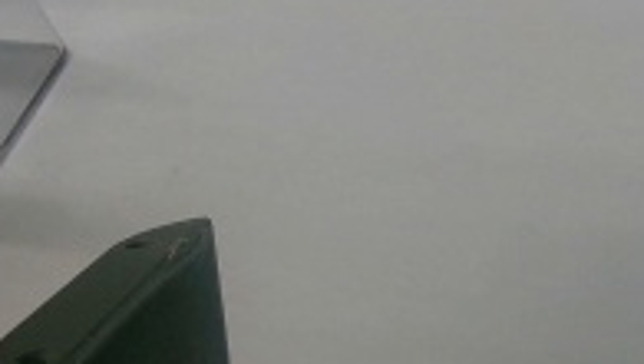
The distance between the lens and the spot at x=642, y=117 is 205 mm.
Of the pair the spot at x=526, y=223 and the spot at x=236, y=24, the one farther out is the spot at x=236, y=24.
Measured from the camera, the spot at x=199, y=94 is 251 mm away.
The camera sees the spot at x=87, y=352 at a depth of 73 mm.
